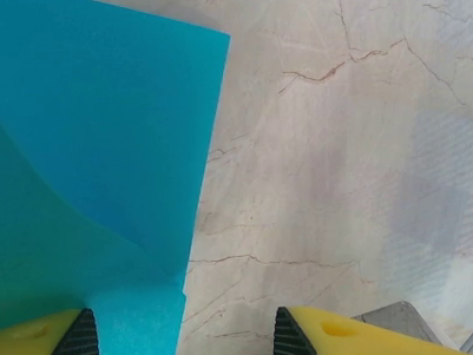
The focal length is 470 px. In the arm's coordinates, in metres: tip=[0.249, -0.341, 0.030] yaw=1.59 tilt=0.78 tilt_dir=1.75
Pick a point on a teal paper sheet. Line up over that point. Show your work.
Teal paper sheet: at (11, 132)
Spot straight below the gripper: (144, 303)
Gap right in the image ≈ -0.023 m
Gap up in the image ≈ 0.044 m
Image right, in the arm's axes = (cos(yaw), sin(yaw)) = (cos(1.59), sin(1.59)) = (-0.019, 1.000)
Image up, in the arm's axes = (-sin(yaw), cos(yaw)) = (-1.000, -0.019)
Move = gap right × image right + gap up × image up = -0.023 × (-0.019, 1.000) + 0.044 × (-1.000, -0.019) = (-0.044, -0.024) m
Goal = tip + move = (0.249, -0.341) + (-0.044, -0.024) = (0.205, -0.365) m
Length of the move = √((-0.044)² + (-0.024)²) = 0.050 m
Lined up before the move (within 0.02 m)? 0.050 ≥ 0.02, so no
